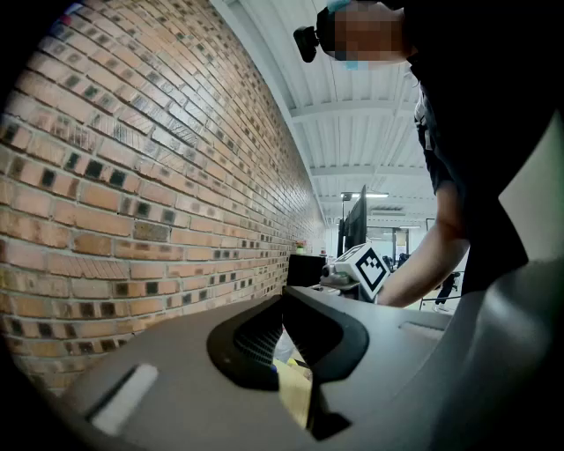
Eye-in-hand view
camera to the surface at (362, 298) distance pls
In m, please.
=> 0.173 metres
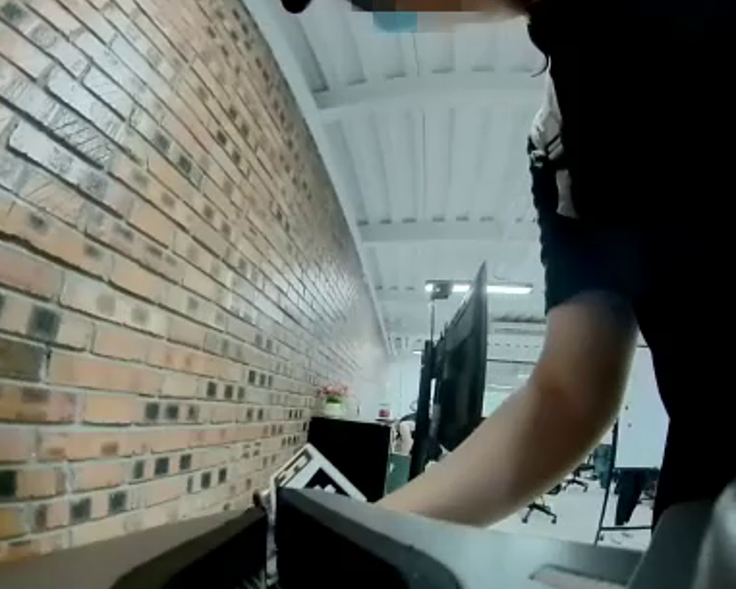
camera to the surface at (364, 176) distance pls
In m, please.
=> 2.313 metres
